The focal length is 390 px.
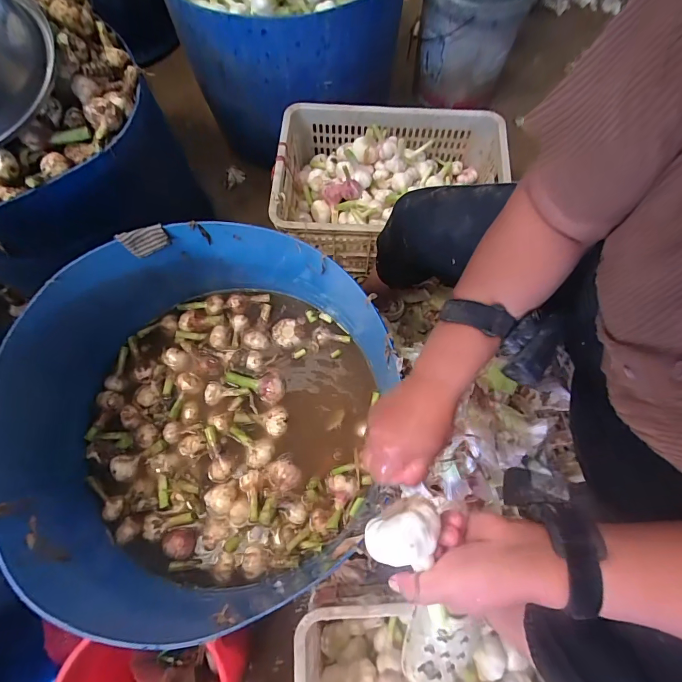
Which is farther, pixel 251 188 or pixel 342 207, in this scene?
pixel 251 188

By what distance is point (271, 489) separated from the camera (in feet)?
2.348

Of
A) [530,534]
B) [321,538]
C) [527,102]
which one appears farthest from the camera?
[527,102]

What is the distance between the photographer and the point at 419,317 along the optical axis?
1.059 m

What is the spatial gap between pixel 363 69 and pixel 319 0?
0.199m

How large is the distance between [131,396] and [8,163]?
451mm

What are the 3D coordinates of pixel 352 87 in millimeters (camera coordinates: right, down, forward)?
(31, -689, 1050)

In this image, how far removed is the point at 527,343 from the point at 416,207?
0.362 m

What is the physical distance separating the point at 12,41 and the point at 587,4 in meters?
1.816

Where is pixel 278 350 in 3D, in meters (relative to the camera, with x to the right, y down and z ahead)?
(-0.132, 0.020, 0.818)

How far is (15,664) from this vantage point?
0.730 metres

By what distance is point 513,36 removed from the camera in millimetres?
1059

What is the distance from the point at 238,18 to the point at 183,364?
0.746m

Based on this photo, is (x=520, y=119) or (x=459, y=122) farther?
(x=520, y=119)

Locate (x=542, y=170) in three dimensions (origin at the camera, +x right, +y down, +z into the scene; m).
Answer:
(0.156, -0.132, 0.299)

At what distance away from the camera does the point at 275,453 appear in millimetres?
744

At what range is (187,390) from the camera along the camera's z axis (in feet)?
2.582

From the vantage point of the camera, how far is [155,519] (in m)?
0.699

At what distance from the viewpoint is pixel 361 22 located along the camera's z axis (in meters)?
0.852

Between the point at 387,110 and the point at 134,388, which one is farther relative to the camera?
the point at 387,110

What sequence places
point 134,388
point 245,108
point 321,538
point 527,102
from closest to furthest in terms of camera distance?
point 321,538
point 134,388
point 245,108
point 527,102

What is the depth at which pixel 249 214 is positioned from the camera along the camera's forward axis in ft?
3.942

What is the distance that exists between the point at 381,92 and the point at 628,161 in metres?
1.104
